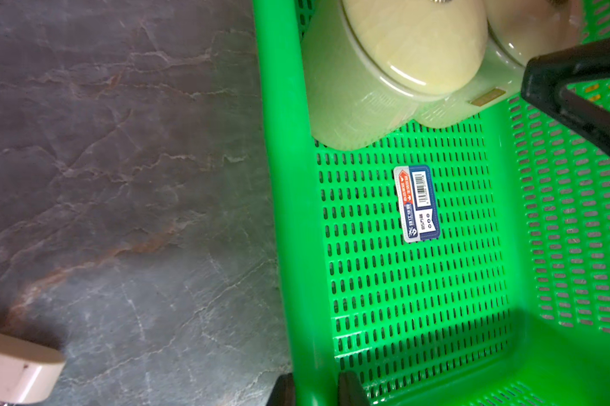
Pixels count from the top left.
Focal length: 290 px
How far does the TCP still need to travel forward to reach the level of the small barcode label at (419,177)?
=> 161 millimetres
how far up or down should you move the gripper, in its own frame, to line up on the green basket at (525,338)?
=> 110 millimetres down
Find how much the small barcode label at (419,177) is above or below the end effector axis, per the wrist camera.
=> 14 millimetres up
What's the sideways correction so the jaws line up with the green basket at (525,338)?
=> 181 millimetres right
